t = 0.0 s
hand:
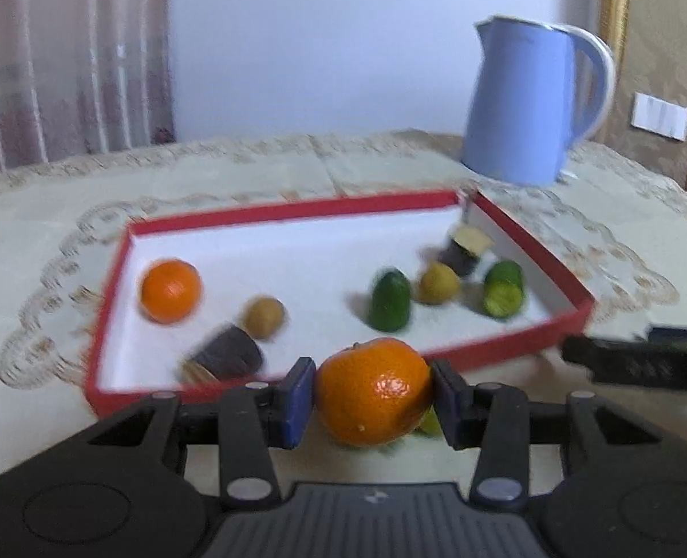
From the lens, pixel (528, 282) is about 12.5 in away.
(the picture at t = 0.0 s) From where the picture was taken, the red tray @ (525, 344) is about 9.4 in away.
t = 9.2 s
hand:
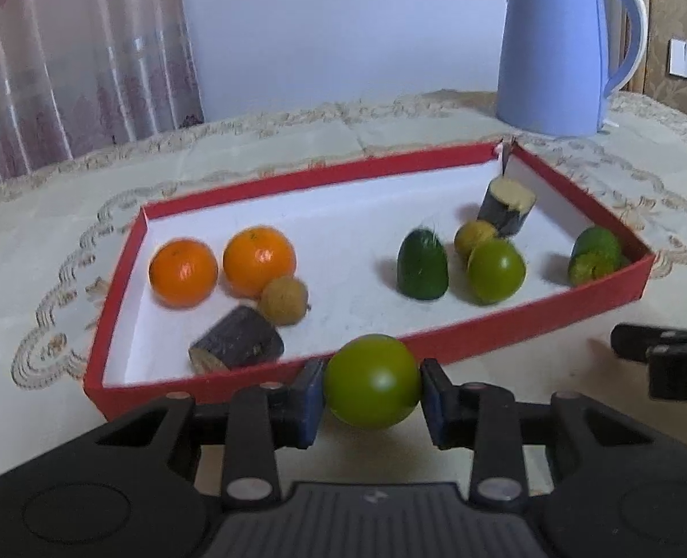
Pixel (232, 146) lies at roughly 19.4 in from the camera.
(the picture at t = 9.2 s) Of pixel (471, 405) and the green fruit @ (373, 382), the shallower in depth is pixel (471, 405).
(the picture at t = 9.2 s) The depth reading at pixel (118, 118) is 39.5 in.
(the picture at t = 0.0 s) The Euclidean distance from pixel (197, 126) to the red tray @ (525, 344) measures 49.9 in.
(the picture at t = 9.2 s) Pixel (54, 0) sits 25.2 in from the camera.
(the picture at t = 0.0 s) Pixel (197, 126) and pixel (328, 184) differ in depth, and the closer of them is pixel (328, 184).
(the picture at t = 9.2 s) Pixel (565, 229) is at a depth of 11.1 in.
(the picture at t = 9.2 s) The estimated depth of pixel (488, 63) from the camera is 38.7 in.
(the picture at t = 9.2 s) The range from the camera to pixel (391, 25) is 38.5 in.
